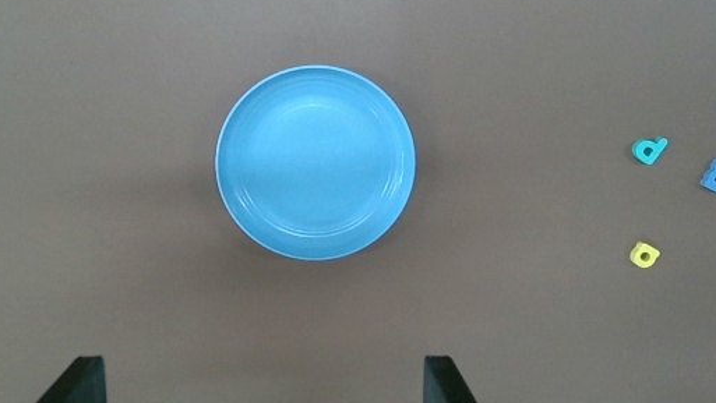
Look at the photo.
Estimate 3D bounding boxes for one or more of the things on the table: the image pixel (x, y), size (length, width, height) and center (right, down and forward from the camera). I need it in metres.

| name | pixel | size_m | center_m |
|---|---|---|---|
| blue plate | [314, 162] | [0.193, 0.190, 0.020] | [-0.043, -0.038, 0.545] |

